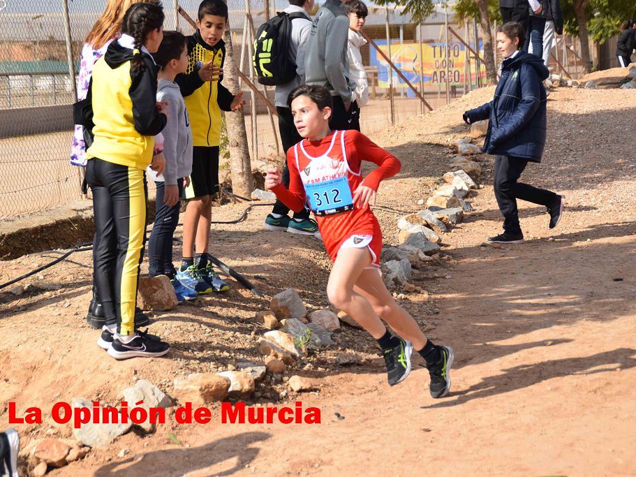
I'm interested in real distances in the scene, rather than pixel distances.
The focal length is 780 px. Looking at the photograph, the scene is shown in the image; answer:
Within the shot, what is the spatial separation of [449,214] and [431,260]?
1393 millimetres

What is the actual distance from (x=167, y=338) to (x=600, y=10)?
2530 cm

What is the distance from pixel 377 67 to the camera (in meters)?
28.2

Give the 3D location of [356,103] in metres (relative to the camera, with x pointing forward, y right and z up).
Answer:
(6.95, 0.34, 1.21)

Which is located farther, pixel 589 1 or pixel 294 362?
pixel 589 1

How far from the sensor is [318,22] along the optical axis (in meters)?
6.35

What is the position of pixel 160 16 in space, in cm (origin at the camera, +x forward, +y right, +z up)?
(431, -87, 122)

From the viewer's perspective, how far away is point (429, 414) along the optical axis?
410 centimetres

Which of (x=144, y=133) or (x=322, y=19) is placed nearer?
(x=144, y=133)

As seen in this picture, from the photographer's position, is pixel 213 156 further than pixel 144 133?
Yes

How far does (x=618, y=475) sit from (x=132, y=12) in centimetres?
334

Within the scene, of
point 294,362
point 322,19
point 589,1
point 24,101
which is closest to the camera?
point 294,362

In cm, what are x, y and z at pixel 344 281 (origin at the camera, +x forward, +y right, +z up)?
(404, 14, -22)

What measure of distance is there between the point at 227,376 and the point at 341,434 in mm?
780

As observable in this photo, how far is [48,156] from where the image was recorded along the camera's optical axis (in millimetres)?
10374

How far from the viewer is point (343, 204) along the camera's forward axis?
421 cm

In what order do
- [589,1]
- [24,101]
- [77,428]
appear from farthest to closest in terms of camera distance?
1. [589,1]
2. [24,101]
3. [77,428]

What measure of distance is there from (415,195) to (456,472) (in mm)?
6789

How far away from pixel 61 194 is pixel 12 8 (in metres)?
2.35

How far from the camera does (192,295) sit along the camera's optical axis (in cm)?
532

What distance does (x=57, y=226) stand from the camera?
27.0 feet

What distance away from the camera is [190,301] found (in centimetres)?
537

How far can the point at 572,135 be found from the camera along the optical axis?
12.2 m
